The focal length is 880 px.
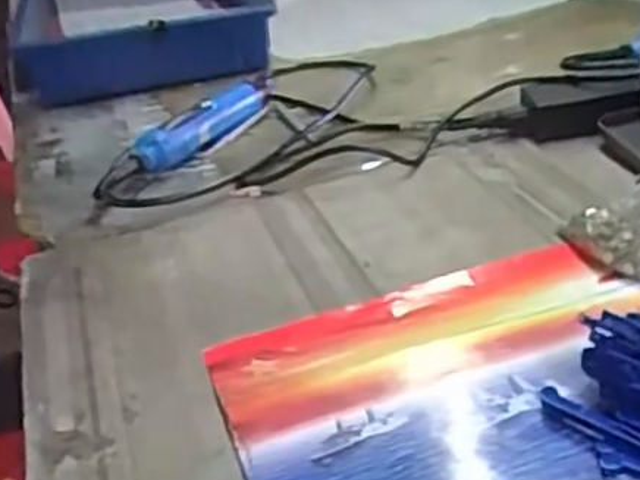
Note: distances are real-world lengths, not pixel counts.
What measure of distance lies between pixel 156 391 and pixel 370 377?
0.12 m

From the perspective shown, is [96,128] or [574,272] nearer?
[574,272]

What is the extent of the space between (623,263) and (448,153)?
0.25 m

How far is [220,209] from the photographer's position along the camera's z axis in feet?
2.33

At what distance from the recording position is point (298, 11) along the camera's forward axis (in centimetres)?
130.7

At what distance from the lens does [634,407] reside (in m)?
0.41

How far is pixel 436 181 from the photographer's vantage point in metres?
0.71

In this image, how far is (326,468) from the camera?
429 millimetres

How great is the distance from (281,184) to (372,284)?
0.19 meters

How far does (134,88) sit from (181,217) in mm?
390

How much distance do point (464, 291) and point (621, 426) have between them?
0.16 metres

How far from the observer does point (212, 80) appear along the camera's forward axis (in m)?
1.04

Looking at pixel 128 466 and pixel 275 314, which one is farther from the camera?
pixel 275 314

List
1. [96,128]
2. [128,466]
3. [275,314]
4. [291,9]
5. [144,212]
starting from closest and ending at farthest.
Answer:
[128,466] < [275,314] < [144,212] < [96,128] < [291,9]

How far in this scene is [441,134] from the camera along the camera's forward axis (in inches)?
30.77

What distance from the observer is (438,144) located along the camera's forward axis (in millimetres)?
775

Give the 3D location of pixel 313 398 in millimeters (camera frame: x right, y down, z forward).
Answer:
(-3, 85, 478)

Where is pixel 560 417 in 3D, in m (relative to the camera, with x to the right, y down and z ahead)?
(0.120, 0.089, 0.434)

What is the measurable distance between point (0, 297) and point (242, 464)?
823 millimetres

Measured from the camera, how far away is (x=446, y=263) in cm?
58.9

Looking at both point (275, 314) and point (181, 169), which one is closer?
point (275, 314)

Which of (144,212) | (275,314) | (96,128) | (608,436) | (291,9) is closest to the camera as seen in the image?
(608,436)

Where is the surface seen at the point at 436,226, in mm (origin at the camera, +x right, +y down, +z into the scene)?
(84, -10, 631)
